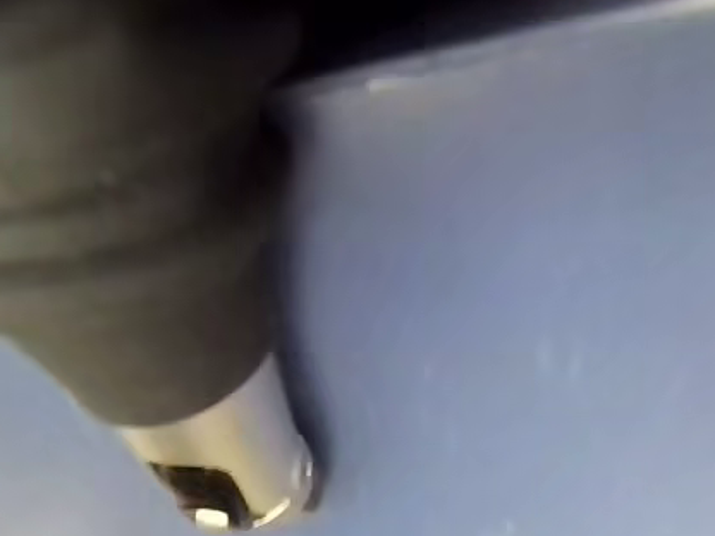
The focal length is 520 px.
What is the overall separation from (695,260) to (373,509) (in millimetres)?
103

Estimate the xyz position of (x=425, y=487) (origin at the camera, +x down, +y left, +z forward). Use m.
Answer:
(0.059, -0.018, 0.137)

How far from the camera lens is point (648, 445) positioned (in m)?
0.114

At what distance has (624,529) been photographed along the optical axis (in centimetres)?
12.8

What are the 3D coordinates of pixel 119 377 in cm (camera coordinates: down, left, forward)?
(1.5, 3.2, 6.7)

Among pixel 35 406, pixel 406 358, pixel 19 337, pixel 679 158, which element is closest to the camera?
pixel 19 337

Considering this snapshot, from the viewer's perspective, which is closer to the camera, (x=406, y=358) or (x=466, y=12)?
(x=466, y=12)

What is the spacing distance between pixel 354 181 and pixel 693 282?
0.058 m

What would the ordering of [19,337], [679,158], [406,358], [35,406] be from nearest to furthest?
[19,337]
[679,158]
[406,358]
[35,406]

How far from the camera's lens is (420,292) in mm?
105

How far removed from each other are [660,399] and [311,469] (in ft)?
0.278

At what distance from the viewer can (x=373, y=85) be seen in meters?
0.085

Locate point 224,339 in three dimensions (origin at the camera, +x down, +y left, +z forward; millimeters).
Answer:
(10, 18, 69)

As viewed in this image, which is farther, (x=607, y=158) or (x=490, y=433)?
(x=490, y=433)

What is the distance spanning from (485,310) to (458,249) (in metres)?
0.014

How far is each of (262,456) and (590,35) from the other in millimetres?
74

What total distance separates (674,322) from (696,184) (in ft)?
0.085

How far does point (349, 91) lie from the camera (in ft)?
0.287

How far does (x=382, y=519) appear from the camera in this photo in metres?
0.148

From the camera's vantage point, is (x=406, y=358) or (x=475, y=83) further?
(x=406, y=358)

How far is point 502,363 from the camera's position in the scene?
0.359 ft

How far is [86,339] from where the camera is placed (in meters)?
0.062

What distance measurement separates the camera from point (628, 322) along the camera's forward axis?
0.318ft
